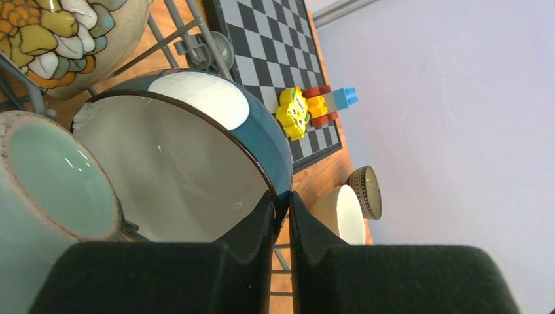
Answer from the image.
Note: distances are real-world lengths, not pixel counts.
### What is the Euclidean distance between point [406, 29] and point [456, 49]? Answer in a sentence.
My estimate is 11.5 centimetres.

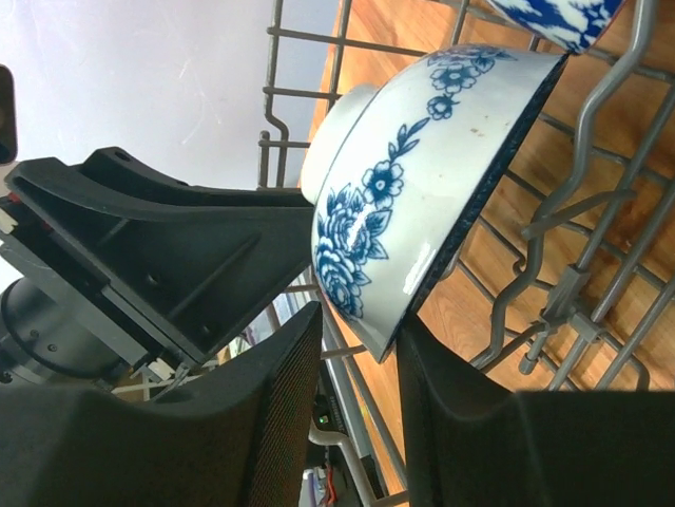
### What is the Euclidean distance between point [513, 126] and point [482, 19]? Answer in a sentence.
My estimate is 14.6 centimetres.

